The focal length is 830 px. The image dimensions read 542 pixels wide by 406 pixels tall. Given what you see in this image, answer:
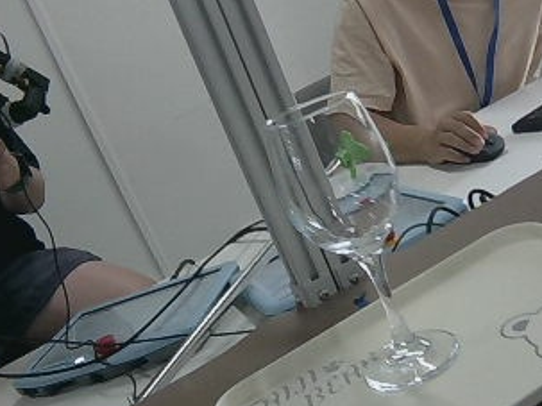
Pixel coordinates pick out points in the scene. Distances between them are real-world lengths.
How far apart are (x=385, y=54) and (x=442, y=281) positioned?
0.991 meters

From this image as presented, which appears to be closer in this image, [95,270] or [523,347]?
[523,347]

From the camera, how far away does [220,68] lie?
27.46 inches

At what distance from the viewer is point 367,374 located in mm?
583

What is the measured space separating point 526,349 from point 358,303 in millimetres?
200

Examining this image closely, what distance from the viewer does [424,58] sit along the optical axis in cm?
161.4

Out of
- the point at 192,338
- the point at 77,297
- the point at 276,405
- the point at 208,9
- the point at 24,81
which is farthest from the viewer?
the point at 77,297

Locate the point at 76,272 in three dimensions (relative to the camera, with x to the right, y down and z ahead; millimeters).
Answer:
(-349, 126, 1515)

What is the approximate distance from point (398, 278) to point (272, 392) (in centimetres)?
17.3

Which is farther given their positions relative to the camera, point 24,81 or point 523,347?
point 24,81

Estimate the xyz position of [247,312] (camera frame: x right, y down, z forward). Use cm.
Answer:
(-2.9, 13.9, 105.8)

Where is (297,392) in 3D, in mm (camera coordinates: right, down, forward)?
(20, 139, 607)

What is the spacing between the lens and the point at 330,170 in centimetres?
53.6

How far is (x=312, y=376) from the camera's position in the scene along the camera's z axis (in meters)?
0.621

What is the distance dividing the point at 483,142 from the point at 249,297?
46.6cm

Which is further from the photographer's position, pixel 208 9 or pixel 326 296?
pixel 326 296

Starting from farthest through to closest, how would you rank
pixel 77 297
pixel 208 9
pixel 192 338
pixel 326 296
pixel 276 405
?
pixel 77 297, pixel 192 338, pixel 326 296, pixel 208 9, pixel 276 405

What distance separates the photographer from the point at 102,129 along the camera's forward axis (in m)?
2.579

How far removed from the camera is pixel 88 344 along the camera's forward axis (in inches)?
44.78

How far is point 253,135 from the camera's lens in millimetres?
709

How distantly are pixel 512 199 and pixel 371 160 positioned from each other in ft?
1.027

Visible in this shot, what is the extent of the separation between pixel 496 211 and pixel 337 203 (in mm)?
298

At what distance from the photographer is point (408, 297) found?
67.2 cm
